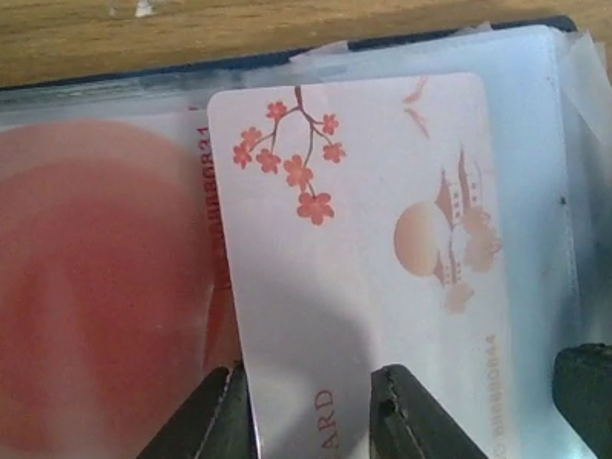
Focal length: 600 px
Can you tell how much farther the camera is from point x=505, y=439 than from point x=175, y=158 in cm? Number only. 3.2
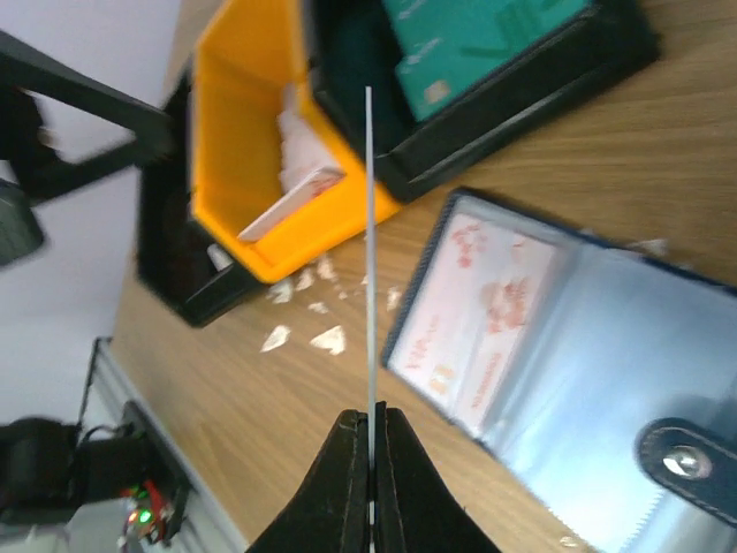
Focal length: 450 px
Can you tell how much farther the camera is from point x=234, y=260 than from point x=547, y=168 in cm? Number only. 9.9
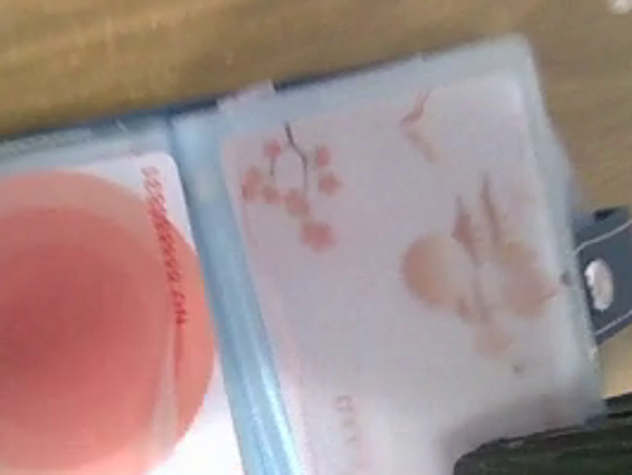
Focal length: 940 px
Can you tell how much farther the camera is from point x=628, y=100 than from point x=79, y=157 in cm? Number only. 6.2
